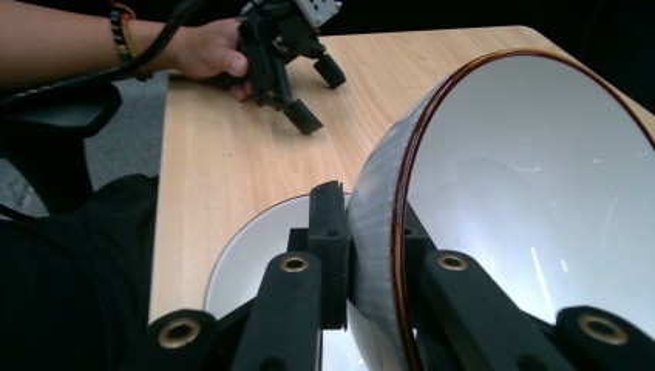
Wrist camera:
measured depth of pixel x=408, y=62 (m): 0.481
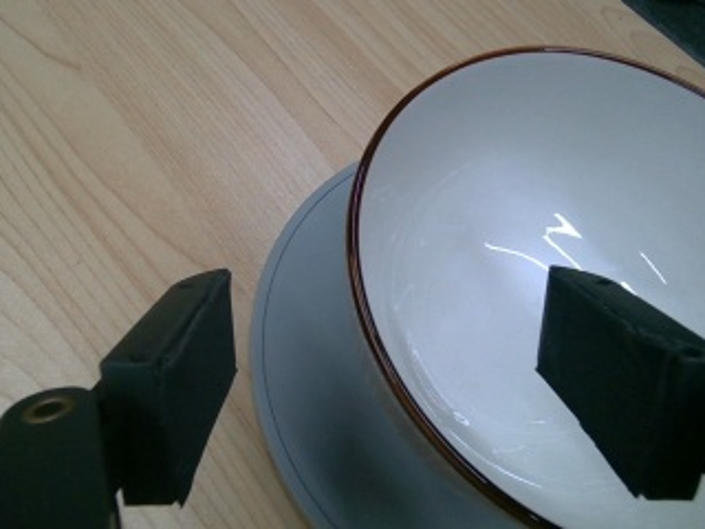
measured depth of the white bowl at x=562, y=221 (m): 0.151
